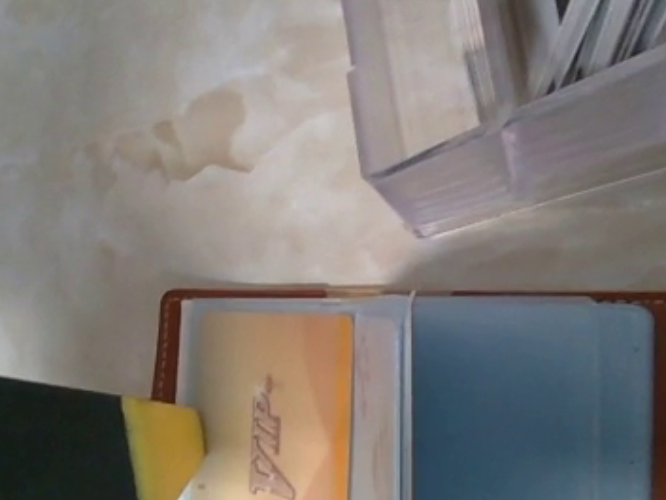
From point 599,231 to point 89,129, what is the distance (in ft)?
0.611

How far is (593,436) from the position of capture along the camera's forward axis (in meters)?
0.149

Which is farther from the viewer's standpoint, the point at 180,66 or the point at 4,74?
the point at 4,74

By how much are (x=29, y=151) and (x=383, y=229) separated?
16.4 centimetres

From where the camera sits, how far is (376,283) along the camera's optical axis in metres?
0.196

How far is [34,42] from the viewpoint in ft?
0.975

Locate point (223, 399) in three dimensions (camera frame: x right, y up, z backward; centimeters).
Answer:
(-3.1, -4.3, -21.4)

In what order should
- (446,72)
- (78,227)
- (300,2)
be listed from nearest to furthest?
(446,72) < (300,2) < (78,227)

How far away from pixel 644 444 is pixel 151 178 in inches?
6.87

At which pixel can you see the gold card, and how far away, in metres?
[266, 442], 0.203 metres

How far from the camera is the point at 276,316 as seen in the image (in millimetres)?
208

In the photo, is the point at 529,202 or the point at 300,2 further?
the point at 300,2

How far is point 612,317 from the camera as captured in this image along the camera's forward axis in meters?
0.151

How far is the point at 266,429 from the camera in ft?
0.668

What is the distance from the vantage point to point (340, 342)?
19.3 cm

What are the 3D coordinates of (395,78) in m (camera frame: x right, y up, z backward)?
(0.017, 0.045, -0.197)

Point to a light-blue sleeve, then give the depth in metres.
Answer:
(531, 442), 0.155 metres

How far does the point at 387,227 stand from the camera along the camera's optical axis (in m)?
0.195

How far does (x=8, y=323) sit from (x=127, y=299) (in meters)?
0.069
